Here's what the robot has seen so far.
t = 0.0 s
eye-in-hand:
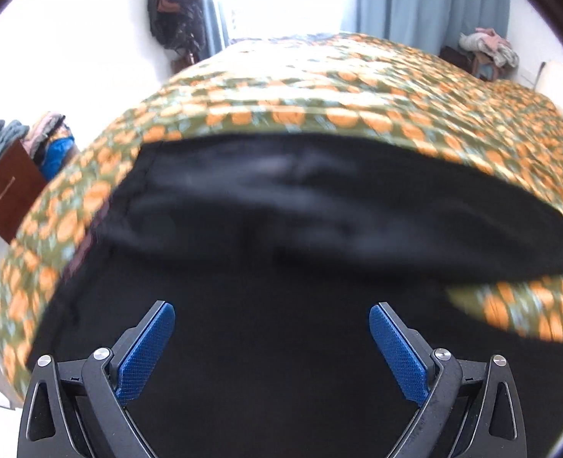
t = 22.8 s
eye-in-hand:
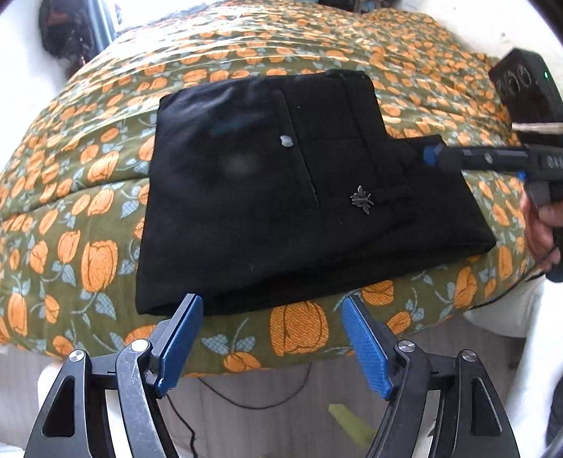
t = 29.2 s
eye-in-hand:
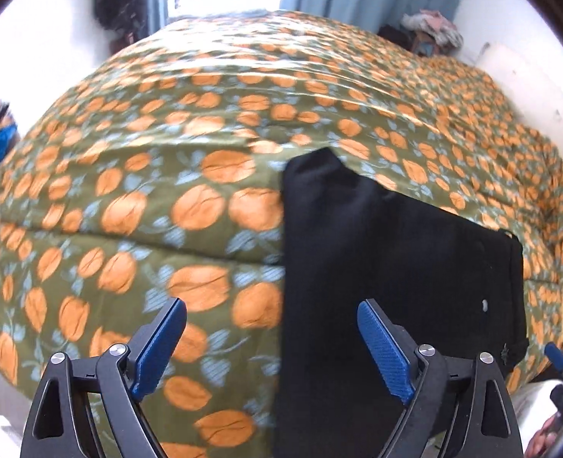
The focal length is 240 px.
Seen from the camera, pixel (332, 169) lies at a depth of 212 millimeters.
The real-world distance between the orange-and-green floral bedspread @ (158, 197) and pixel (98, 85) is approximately 442 millimeters.
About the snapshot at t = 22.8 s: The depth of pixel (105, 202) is 197 millimeters.
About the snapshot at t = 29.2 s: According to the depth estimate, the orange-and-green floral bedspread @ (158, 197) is 205 millimeters from the camera.
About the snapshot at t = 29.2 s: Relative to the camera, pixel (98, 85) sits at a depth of 341 millimeters.
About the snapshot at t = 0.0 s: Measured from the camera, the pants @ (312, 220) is 155 millimeters away.
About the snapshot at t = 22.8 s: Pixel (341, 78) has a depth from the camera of 208 millimeters.
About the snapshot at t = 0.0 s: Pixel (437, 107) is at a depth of 388 millimeters.
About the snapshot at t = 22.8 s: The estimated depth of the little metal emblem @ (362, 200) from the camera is 183 millimeters.
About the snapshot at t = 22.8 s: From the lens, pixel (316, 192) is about 181 millimeters away.
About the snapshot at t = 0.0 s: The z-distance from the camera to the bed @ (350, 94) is 368 millimeters.
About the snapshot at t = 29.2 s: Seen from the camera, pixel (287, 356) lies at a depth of 147 millimeters.
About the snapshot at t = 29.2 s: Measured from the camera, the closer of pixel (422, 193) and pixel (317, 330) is pixel (317, 330).
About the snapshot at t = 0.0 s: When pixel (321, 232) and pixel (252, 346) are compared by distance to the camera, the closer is pixel (252, 346).
